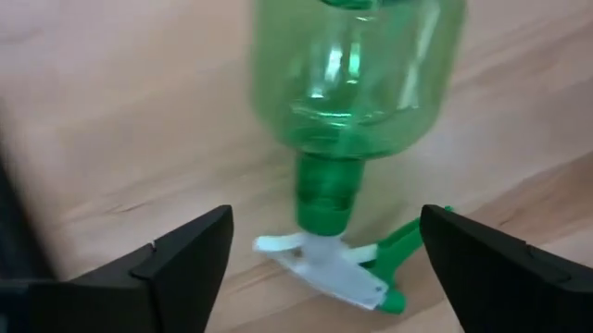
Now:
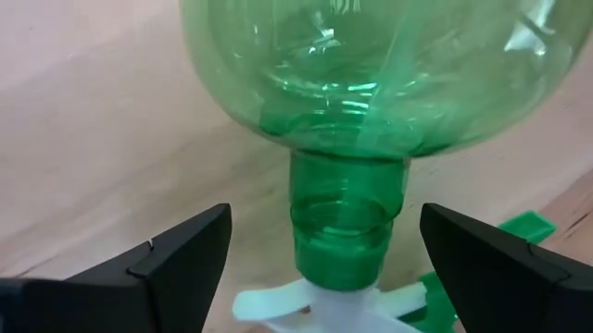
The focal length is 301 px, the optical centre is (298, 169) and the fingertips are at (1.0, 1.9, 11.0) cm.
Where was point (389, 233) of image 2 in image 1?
[353, 202]
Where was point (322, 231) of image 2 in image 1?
[314, 199]
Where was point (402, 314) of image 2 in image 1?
[362, 262]
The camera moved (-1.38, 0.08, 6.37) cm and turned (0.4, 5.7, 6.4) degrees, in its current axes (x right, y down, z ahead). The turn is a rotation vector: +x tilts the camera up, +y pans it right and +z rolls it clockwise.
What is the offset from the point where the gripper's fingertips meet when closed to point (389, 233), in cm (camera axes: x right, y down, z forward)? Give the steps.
Match in image 1: (353, 202)
Lens distortion: small
With the camera's turn undone = (353, 202) rotated by (-0.4, -5.7, -6.4) degrees = (326, 199)
Parallax in x = 326 - 389 = -63 px
Pixels from centre = 326 - 298 = 28 px
Depth = (focal length · move right - pixels from centre · move ahead) / parallax = (301 · (-1.38) - 28 · 6.37) / (-63) = (-415.38 - 178.36) / (-63) = -593.74 / (-63) = 9.4 cm
Right of the camera = (x - centre x) · depth / focal length = (389 - 298) · 9.4 / 301 = 2.8 cm
Down from the camera = (y - centre y) · depth / focal length = (233 - 169) · 9.4 / 301 = 2.0 cm
Offset = (right, down, depth) - fingertips = (2.8, 2.0, 9.4) - (1.0, 1.9, 11.0) = (1.8, 0.1, -1.6) cm
Would the fingertips close on that exact spot? yes
